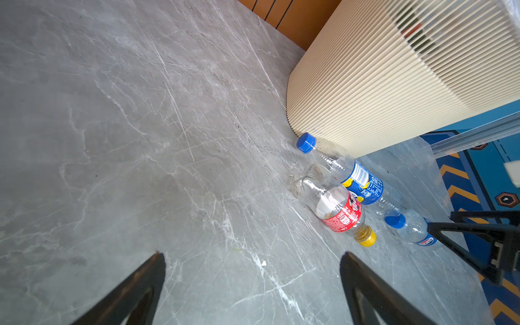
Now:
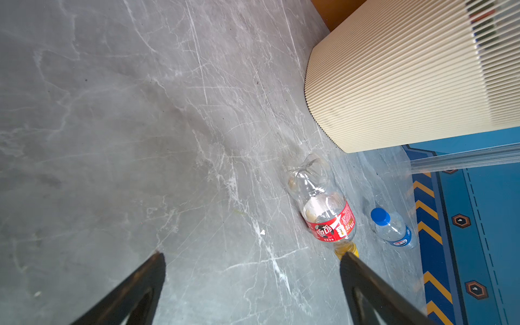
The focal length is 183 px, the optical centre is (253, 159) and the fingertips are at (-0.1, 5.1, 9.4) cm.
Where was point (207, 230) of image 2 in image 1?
[209, 273]
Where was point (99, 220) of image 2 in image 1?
[117, 284]
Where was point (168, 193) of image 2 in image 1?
[170, 248]
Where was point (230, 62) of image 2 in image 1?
[210, 119]
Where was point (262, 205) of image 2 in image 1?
[259, 237]
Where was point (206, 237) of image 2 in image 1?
[209, 280]
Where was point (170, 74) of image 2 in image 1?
[159, 148]
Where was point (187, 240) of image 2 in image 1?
[192, 285]
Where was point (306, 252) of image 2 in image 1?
[315, 273]
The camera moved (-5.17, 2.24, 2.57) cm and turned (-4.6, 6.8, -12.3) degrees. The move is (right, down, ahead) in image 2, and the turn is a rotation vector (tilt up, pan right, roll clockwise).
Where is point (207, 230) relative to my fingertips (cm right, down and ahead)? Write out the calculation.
Match in image 1: (209, 273)
Lens distortion: small
With the camera's turn undone = (209, 273) rotated by (4.6, -6.8, 12.3) degrees = (166, 244)
Parallax in x = 166 − 207 = -41 px
Pixels from centre = 166 − 253 = -87 px
Depth = (focal length × move right − pixels from centre × move ahead) / parallax = (183 × (-5.17) − (-87) × 2.57) / (-41) = (-946.11 − (-223.59)) / (-41) = -722.52 / (-41) = 17.6 cm
Right of the camera ≈ -4.4 cm
Down from the camera ≈ 6.4 cm
From the fingertips = (right, down, depth) − fingertips = (-4.4, 6.4, 17.6) − (-0.1, 5.1, 9.4) = (-4.3, 1.3, 8.2) cm
If I closed now, would that point be between the fingertips? no
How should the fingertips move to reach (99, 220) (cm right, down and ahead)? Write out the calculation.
Match in image 1: (117, 284)
Lens distortion: small
With the camera's turn undone = (117, 284) rotated by (4.6, -6.8, 12.3) degrees = (63, 240)
Parallax in x = 63 − 99 = -36 px
Pixels from centre = 63 − 253 = -190 px
Depth = (focal length × move right − pixels from centre × move ahead) / parallax = (183 × (-5.17) − (-190) × 2.57) / (-36) = (-946.11 − (-488.3)) / (-36) = -457.81 / (-36) = 12.7 cm
Right of the camera ≈ -10.7 cm
Down from the camera ≈ 4.0 cm
From the fingertips = (right, down, depth) − fingertips = (-10.7, 4.0, 12.7) − (-0.1, 5.1, 9.4) = (-10.6, -1.1, 3.3) cm
If I closed now, would that point be between the fingertips? no
